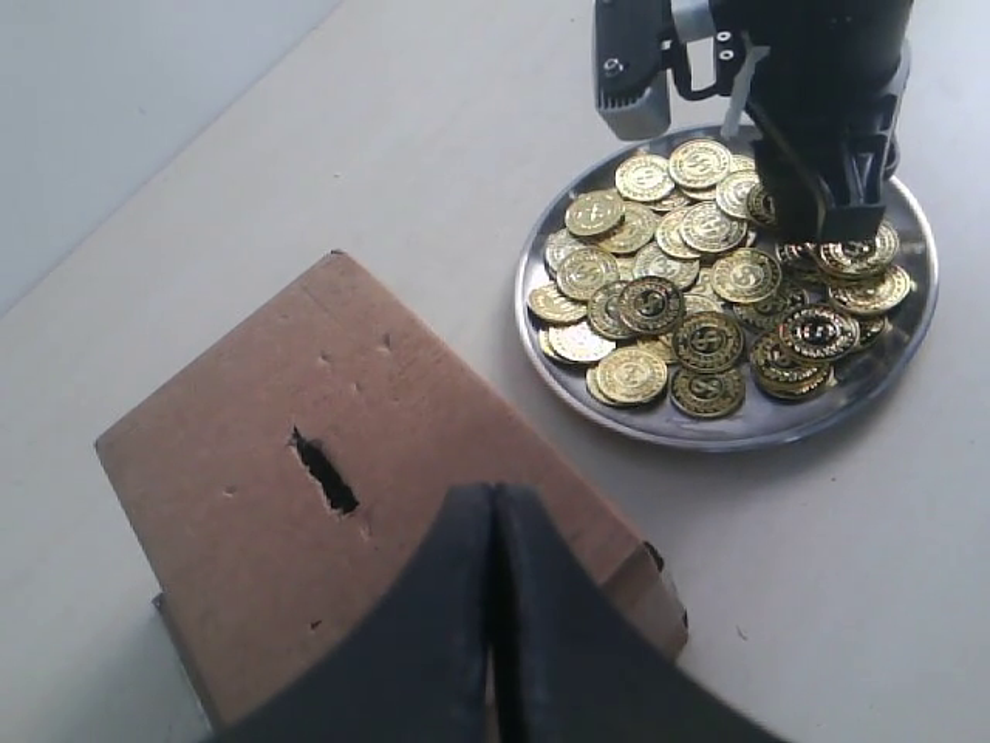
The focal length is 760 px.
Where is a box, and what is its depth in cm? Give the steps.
Position in the image: (269, 565)
Edges: (198, 694), (531, 430)
Span in pixels = √((531 - 198)² + (694 - 430)²) = 425 px
Actual span ≈ 13.7 cm
Distance = focal length × actual span / span in pixels = 760 × 13.7 / 425 = 24.5 cm
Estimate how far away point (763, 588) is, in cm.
31.0
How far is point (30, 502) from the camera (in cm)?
45.4
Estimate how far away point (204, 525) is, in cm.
27.9
